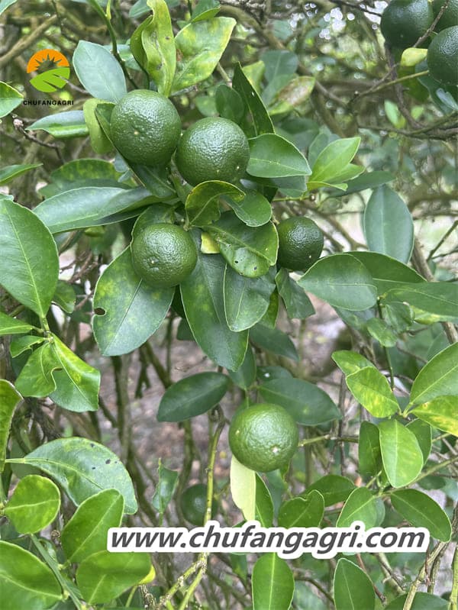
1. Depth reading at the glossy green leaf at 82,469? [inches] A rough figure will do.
16 inches
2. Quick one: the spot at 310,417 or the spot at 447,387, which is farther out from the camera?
The spot at 310,417
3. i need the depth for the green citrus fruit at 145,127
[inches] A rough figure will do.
16 inches
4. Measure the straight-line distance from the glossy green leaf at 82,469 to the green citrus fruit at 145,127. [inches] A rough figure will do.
7 inches
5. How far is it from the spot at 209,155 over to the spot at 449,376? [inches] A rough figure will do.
7 inches
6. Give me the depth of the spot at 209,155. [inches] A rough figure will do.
16 inches
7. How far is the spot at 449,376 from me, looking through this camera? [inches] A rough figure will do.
17 inches
